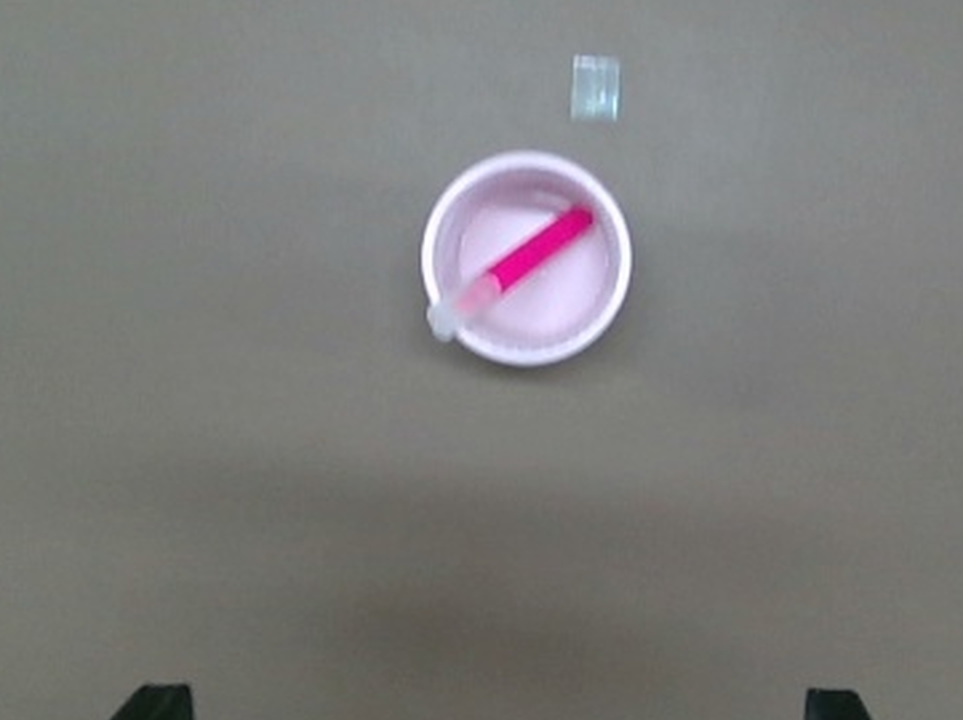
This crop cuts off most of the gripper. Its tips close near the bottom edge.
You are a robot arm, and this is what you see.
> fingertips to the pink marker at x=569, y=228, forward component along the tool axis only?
about 31.5 cm
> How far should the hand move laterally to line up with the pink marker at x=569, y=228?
1.0 cm right
